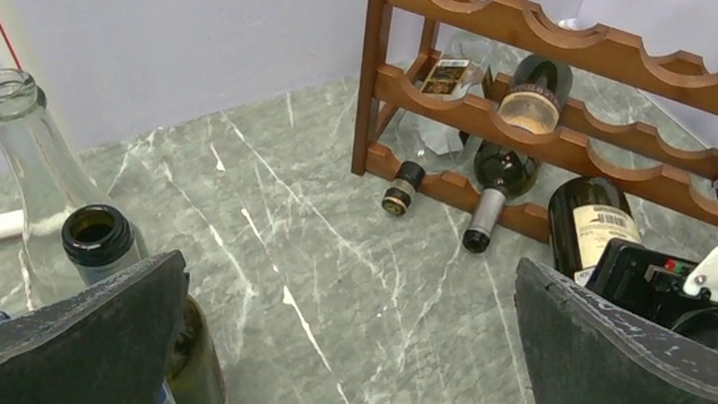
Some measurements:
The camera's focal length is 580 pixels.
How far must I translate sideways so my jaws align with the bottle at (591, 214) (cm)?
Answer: right 19.7 cm
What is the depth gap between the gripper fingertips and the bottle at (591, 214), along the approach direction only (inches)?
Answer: 9.1 in
